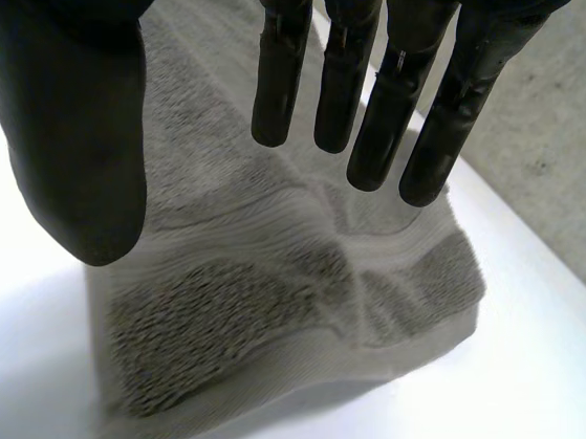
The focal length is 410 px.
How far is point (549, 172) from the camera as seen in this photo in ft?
2.097

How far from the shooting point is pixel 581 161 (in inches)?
24.13

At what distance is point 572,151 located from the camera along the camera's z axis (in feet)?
2.026

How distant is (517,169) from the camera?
666 mm

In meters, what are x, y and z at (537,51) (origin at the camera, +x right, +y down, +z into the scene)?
(0.368, -0.252, 0.631)

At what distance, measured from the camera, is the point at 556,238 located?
0.643 m

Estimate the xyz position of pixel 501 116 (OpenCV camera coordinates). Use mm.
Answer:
(335, -165, 671)

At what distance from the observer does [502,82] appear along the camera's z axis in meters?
0.664

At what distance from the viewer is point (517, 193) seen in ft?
2.195

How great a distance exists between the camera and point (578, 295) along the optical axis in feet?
1.911

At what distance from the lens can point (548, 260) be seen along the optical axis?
0.613 meters

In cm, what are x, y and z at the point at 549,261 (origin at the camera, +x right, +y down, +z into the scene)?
(37.8, 6.2, 61.3)

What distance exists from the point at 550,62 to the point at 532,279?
0.330 m
